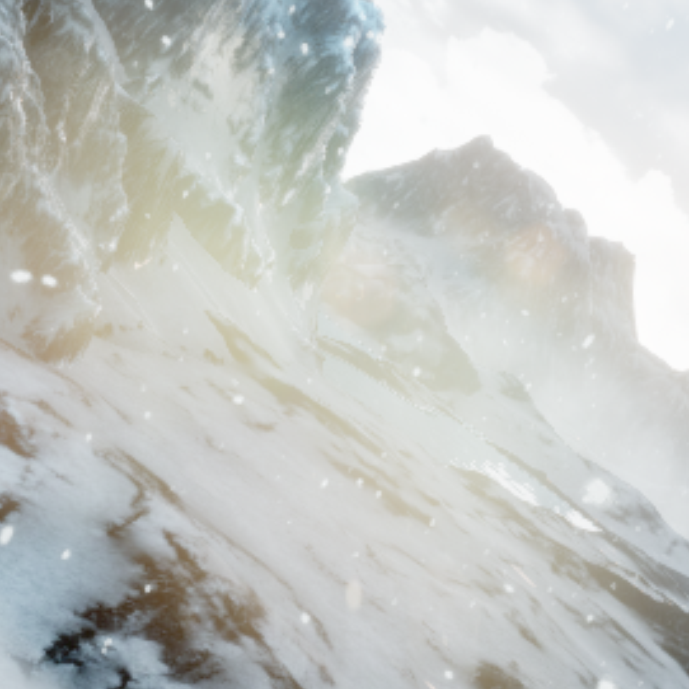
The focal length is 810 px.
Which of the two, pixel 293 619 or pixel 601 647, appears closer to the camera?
pixel 293 619

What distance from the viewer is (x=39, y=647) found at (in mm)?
6401

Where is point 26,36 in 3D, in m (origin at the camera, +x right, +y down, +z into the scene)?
(-4.80, -4.80, 12.98)

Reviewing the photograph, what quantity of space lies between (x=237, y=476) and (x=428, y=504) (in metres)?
6.77

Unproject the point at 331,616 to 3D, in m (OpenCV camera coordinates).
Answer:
(-0.07, 3.05, 9.72)

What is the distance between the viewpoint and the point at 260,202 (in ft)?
90.2

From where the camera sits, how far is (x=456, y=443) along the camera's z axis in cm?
3966

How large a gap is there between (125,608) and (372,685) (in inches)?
113

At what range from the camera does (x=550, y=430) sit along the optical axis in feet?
197

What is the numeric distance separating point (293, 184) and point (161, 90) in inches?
258

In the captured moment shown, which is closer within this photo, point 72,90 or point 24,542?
point 24,542

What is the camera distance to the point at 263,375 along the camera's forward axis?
18.5m

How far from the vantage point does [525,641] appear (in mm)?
12984

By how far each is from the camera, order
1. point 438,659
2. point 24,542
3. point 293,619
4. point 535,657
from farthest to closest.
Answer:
point 535,657, point 438,659, point 293,619, point 24,542

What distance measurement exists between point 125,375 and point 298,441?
3801mm

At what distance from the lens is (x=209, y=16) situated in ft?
78.2

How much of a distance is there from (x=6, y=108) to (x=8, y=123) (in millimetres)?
215

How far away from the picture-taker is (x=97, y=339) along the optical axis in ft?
45.9

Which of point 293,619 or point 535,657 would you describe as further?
point 535,657

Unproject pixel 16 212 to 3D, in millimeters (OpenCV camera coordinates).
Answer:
(-4280, -1832, 11494)

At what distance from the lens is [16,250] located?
11.5 meters

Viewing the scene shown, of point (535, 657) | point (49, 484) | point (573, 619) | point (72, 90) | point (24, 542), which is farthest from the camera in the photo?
point (573, 619)

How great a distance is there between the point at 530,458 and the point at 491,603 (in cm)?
4030
